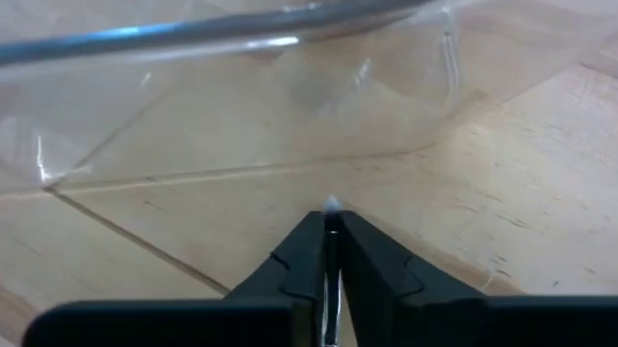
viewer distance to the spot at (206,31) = 12.6 cm.
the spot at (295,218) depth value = 11.3 cm.
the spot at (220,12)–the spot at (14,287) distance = 11.7 cm.
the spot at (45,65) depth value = 12.5 cm.
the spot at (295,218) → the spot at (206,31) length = 7.6 cm.
